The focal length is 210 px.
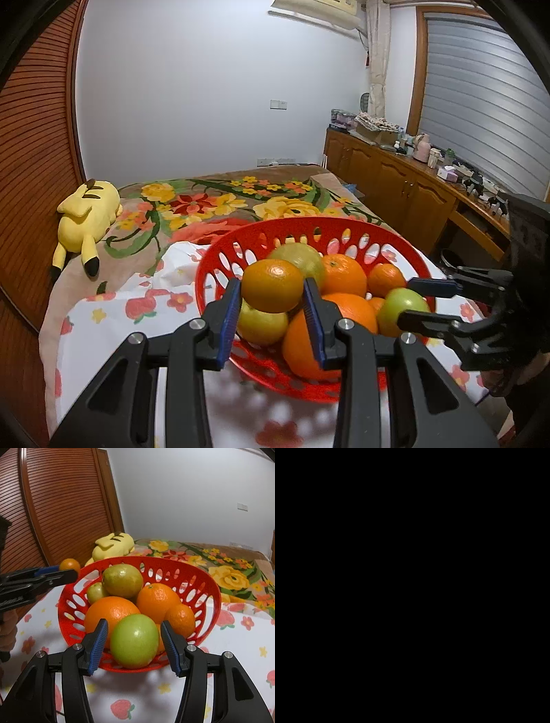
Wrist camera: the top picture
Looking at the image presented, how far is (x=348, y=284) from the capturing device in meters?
0.21

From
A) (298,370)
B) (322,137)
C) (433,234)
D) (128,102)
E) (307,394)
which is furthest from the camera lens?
(322,137)

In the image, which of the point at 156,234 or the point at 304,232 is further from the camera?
the point at 156,234

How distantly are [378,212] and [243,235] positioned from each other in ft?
5.52

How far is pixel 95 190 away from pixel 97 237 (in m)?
0.24

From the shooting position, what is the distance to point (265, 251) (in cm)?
27.4

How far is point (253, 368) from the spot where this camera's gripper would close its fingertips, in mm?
73

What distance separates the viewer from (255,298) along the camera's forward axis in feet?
0.36

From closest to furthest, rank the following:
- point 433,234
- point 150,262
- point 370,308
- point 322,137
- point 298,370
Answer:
1. point 298,370
2. point 370,308
3. point 150,262
4. point 433,234
5. point 322,137

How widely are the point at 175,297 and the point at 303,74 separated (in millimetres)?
2170

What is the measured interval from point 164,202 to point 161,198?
0.04 metres

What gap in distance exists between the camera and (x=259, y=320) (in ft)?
0.54

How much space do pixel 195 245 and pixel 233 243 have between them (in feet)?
1.53

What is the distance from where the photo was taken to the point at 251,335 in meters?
0.16

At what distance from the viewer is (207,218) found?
35.62 inches

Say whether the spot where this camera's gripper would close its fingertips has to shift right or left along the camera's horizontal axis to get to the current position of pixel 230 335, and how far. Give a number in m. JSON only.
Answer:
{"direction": "left", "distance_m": 0.019}

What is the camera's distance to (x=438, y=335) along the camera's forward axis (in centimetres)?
10.3

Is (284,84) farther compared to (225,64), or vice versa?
(284,84)

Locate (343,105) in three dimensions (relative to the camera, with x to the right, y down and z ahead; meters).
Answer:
(0.789, -1.381, 1.974)

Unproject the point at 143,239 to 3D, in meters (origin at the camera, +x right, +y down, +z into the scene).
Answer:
(-0.518, 0.044, 0.729)

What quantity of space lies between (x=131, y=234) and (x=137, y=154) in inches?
50.29

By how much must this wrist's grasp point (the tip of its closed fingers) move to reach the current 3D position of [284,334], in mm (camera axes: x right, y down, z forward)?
(9, 59, 41)

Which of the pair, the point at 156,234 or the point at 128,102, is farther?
the point at 128,102

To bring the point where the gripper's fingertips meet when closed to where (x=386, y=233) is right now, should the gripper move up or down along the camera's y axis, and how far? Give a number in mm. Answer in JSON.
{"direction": "up", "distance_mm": 29}

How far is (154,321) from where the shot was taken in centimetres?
22.1

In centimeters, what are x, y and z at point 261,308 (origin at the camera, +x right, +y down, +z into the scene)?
(-0.7, 4.4, 11.3)

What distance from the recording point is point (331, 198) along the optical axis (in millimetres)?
1175
